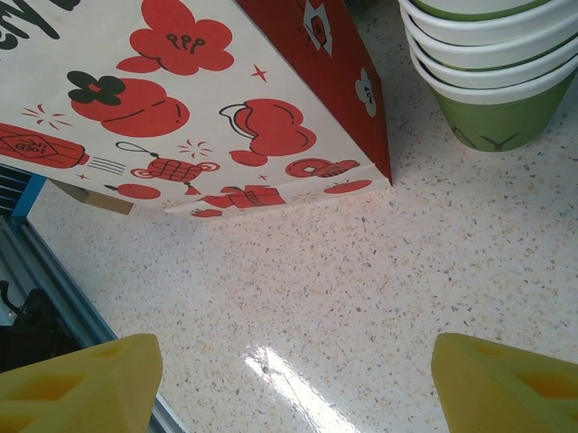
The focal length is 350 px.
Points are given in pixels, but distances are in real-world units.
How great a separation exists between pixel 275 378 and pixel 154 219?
0.785 ft

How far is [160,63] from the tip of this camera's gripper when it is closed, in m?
0.127

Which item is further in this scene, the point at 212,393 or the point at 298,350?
the point at 212,393

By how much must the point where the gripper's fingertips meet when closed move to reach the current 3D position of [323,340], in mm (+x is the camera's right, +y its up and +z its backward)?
(26, -65, -199)

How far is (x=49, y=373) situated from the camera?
7.1 cm

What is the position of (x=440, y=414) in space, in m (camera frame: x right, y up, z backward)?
(0.103, -0.133, -0.240)

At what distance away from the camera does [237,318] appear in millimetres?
337

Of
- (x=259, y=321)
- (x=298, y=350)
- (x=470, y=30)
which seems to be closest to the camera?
(x=470, y=30)

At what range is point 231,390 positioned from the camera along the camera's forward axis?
32.2 centimetres

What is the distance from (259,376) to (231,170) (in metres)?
0.184

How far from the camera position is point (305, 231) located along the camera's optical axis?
1.065 ft

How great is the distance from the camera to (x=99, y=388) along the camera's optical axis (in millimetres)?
66

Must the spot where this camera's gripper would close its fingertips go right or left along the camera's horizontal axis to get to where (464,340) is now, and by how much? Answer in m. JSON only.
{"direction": "right", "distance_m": 0.039}

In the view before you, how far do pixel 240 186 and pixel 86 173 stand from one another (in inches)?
4.35

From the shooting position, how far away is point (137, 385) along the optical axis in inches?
3.19

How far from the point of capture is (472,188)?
26.4 cm

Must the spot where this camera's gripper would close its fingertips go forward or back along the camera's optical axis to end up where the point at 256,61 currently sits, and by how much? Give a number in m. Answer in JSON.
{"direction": "forward", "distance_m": 0.054}

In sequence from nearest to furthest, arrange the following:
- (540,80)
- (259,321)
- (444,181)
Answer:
(540,80) < (444,181) < (259,321)

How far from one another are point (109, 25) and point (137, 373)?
120 millimetres

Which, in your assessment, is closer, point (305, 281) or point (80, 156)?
point (80, 156)

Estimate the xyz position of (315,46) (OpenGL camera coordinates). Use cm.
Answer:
(1.3, 9.2, -18.7)

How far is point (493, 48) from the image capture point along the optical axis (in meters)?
0.139

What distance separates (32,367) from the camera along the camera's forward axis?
0.233 feet

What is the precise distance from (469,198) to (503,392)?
227 millimetres

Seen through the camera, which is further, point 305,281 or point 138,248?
point 138,248

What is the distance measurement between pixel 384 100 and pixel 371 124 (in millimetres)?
75

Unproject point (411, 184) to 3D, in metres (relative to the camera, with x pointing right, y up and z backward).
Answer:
(0.099, 0.029, -0.288)
